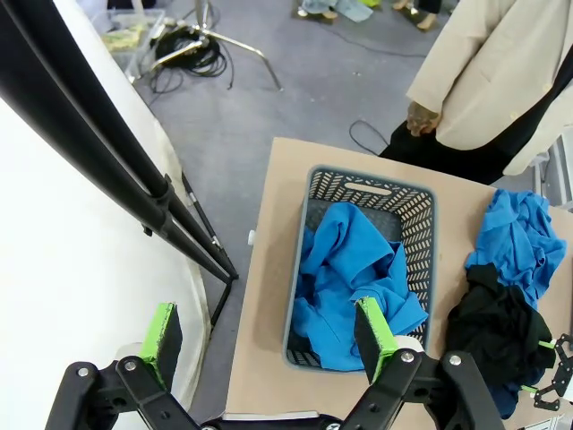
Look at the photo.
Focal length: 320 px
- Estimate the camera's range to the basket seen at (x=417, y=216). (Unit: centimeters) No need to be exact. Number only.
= 55
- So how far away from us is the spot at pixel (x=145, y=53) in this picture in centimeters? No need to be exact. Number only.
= 159
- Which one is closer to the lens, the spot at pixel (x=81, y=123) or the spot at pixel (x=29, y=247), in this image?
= spot at pixel (x=81, y=123)
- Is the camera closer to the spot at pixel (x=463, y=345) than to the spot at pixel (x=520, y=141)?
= Yes
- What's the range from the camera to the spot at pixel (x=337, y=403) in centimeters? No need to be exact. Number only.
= 52
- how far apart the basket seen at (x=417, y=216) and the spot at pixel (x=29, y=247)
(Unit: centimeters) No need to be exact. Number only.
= 62
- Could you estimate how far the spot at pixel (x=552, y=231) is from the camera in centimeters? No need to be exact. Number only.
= 61
